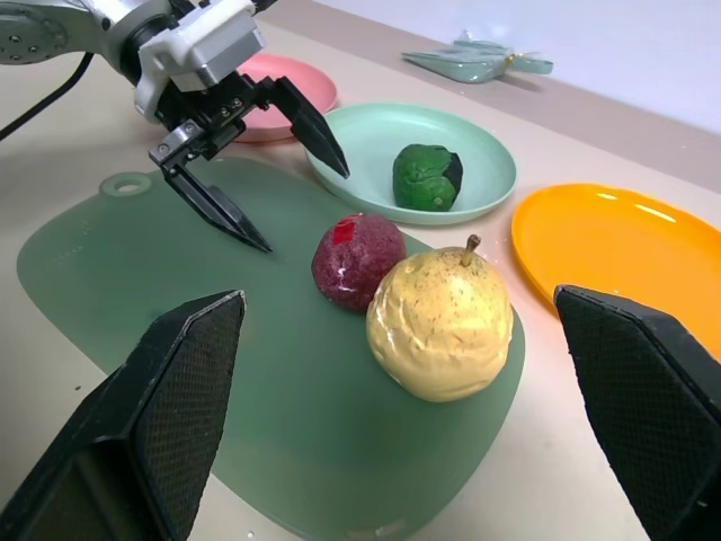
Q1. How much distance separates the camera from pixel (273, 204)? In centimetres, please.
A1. 34.9 centimetres

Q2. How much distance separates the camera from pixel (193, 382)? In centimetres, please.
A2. 7.3 centimetres

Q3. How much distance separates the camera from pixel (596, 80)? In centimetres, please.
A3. 65.9 centimetres

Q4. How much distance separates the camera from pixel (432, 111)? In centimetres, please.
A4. 46.8 centimetres

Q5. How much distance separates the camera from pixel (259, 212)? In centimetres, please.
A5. 33.9 centimetres

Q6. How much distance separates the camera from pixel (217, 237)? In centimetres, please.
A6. 31.3 centimetres

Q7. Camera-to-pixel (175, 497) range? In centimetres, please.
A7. 6.5 centimetres

